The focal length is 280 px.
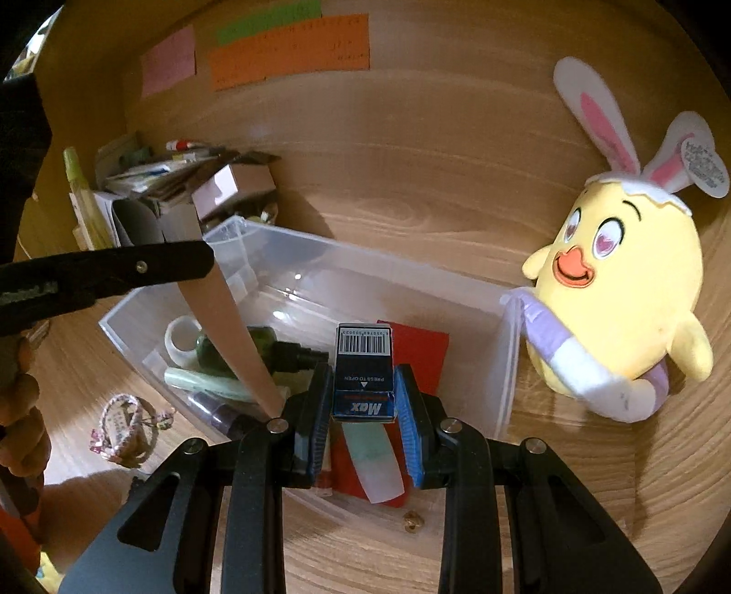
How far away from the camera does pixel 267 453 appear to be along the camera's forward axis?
6.6 cm

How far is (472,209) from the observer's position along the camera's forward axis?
0.26 m

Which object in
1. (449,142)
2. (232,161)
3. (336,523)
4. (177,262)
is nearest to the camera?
(177,262)

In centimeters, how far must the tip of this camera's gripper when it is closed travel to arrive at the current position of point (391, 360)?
1.7

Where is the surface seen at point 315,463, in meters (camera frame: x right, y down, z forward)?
(-0.013, 0.045, 0.070)

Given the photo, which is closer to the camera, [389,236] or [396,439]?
[396,439]

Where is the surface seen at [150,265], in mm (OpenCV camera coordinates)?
(-90, -16, 96)

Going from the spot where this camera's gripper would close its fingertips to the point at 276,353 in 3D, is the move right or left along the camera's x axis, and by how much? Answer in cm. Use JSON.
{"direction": "left", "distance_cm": 5.9}

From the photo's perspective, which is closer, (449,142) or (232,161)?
(449,142)

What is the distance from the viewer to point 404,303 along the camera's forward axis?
21.8 centimetres

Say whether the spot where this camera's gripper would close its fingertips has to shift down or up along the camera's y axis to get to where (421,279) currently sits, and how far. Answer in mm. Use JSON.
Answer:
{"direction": "up", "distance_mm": 53}

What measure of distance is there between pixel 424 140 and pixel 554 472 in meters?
0.27

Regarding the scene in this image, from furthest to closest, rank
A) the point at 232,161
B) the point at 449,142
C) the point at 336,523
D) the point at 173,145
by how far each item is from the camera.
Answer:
1. the point at 173,145
2. the point at 232,161
3. the point at 449,142
4. the point at 336,523

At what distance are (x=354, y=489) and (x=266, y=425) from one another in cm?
10.1

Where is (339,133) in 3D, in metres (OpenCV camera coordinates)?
(-0.021, -0.174, 0.251)

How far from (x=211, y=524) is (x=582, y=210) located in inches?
10.02

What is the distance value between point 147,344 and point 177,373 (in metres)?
0.04

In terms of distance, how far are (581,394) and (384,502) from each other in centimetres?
13.1

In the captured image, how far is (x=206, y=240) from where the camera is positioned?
221 millimetres

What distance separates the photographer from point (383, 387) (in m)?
0.12

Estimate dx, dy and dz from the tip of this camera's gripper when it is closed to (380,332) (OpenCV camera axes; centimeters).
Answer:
(0.9, -2.2, 0.9)

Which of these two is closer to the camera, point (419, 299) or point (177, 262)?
point (177, 262)

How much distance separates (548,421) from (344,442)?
0.16 m

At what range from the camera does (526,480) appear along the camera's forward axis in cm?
5.3

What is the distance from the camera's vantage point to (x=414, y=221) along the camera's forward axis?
11.39 inches

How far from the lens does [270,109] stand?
0.25 metres

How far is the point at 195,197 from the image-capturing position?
268 mm
